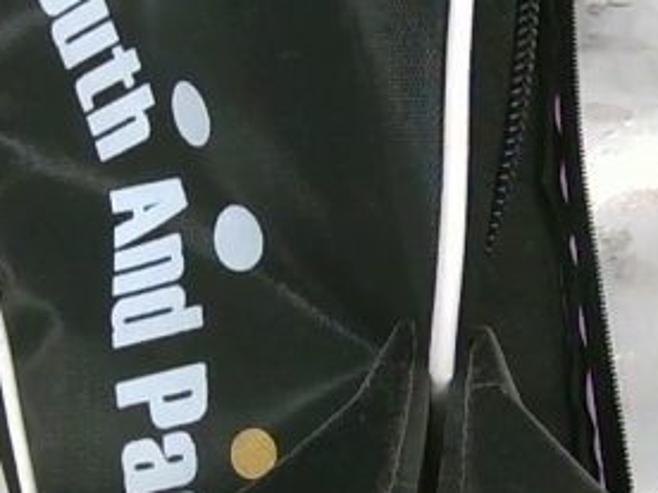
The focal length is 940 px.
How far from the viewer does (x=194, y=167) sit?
18.5cm

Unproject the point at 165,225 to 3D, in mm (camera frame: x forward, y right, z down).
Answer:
(190, -31, -4)

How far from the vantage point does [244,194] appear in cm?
17.6

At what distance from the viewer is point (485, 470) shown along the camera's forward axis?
0.289 feet

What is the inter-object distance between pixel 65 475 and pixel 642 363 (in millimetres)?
151

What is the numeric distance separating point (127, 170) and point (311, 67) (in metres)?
0.053

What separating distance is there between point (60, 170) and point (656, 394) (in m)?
0.165

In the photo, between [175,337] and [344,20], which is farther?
[175,337]

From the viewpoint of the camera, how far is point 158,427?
189 millimetres

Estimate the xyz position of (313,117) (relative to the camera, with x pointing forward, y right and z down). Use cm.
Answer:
(16.2, -0.2, -2.2)

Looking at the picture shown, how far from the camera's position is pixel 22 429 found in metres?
0.215

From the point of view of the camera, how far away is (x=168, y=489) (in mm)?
189

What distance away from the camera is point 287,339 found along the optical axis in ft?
0.560

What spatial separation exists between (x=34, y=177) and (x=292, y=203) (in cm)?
7.4

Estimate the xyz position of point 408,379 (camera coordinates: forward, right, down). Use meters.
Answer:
(0.120, 0.010, 0.017)

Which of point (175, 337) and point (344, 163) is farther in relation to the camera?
point (175, 337)

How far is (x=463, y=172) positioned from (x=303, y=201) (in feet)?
0.157

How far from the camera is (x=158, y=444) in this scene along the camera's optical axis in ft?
0.619

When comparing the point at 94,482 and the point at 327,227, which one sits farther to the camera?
the point at 94,482

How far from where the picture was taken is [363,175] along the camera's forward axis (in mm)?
153

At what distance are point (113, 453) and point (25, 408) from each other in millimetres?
29
